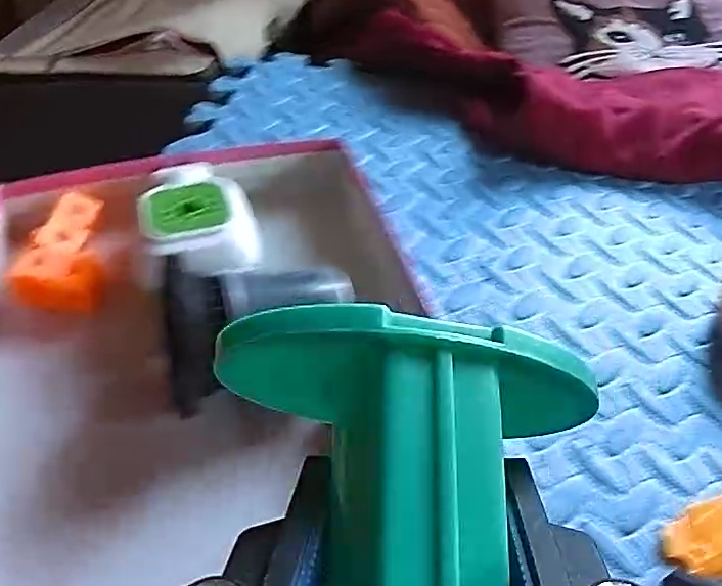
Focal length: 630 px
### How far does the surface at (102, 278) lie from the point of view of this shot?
About 26.6 centimetres from the camera.

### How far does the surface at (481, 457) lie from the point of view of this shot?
About 9.4 centimetres from the camera.

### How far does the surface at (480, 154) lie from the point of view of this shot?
About 38.6 centimetres from the camera.

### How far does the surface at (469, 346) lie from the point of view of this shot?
About 10.1 centimetres from the camera.

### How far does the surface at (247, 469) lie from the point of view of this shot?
About 21.1 centimetres from the camera.

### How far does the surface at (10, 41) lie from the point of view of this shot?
About 62.3 centimetres from the camera.

